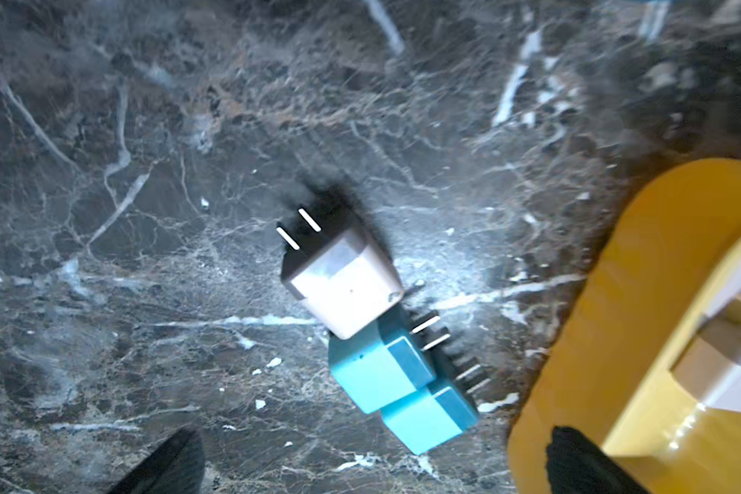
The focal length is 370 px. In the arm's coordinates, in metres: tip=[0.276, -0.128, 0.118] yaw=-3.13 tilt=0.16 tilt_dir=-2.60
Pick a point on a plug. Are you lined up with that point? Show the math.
Plug: at (336, 269)
Going straight down, the gripper lands at: (348, 291)
Gap right in the picture ≈ -0.005 m
Gap up in the picture ≈ 0.011 m
Picture right, in the arm's axes = (cos(yaw), sin(yaw)) = (cos(-3.13), sin(-3.13)) = (-1.000, -0.012)
Picture up, in the arm's axes = (-sin(yaw), cos(yaw)) = (0.012, -1.000)
Move = gap right × picture right + gap up × picture up = -0.005 × (-1.000, -0.012) + 0.011 × (0.012, -1.000) = (0.005, -0.011) m
New position = tip + move = (0.276, -0.128) + (0.005, -0.011) = (0.281, -0.139) m
Length of the move = √(0.005² + (-0.011)²) = 0.012 m
Lined up (within 0.02 m)? 0.012 < 0.02, so yes
